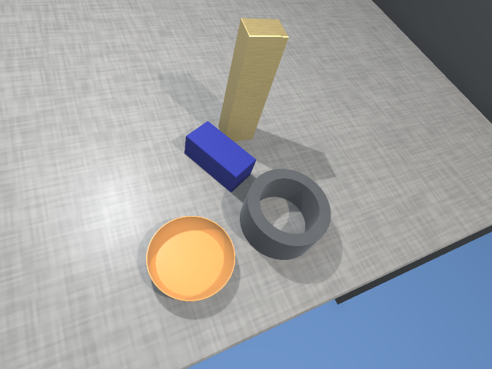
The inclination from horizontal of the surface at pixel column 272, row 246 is 90°.
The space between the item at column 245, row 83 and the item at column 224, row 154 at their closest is 16 millimeters.
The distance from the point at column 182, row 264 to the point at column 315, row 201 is 180 millimeters.
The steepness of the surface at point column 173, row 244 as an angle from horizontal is 0°.
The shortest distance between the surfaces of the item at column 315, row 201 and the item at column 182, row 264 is 26 millimeters.
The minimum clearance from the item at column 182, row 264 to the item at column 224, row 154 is 60 millimeters.
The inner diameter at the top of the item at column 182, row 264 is 96 millimeters.
